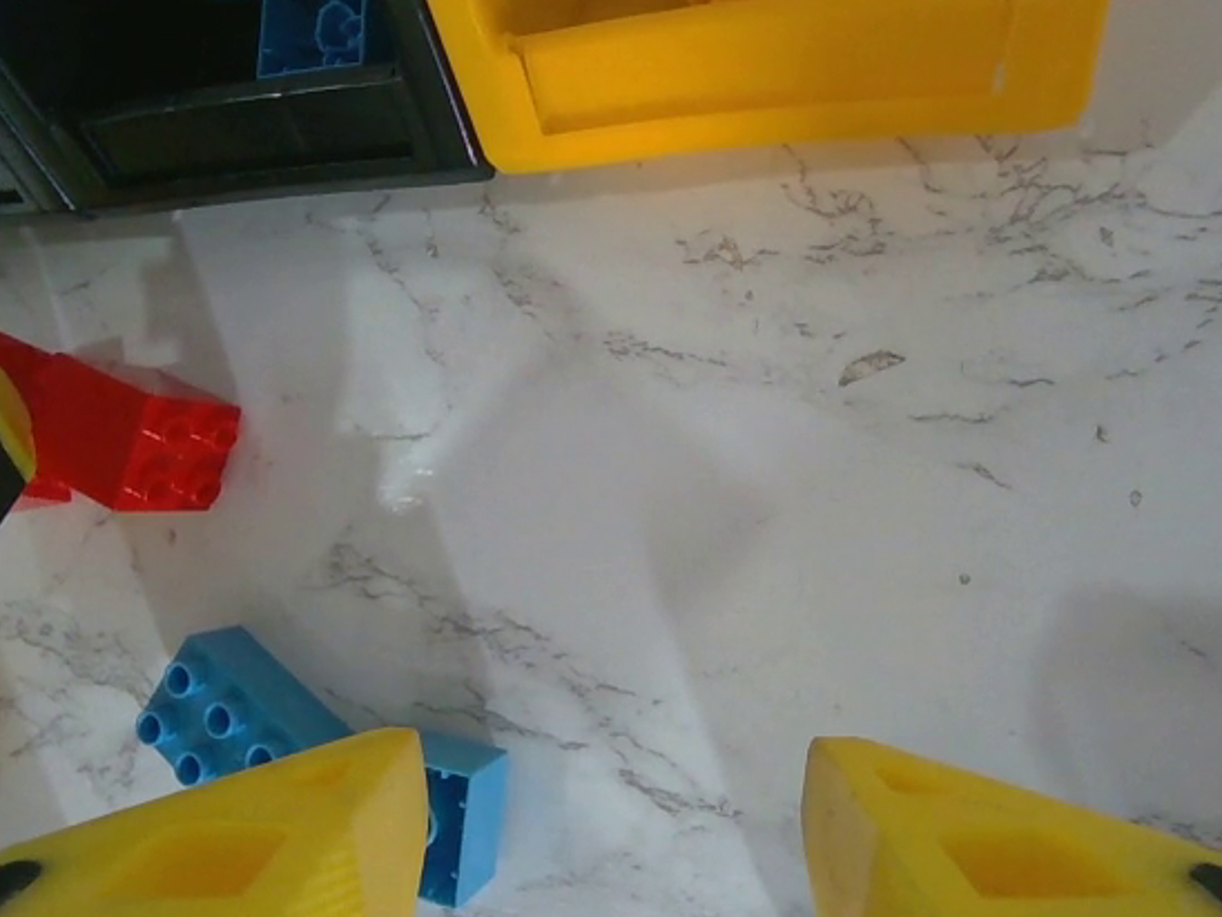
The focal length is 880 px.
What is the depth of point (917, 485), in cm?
19.1
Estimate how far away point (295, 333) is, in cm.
24.7
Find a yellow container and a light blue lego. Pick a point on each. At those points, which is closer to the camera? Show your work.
Yellow container: at (955, 21), depth: about 15.5 cm
Light blue lego: at (226, 712), depth: about 22.3 cm
Comparison: 15.5 < 22.3
Answer: yellow container
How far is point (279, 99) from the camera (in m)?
0.20
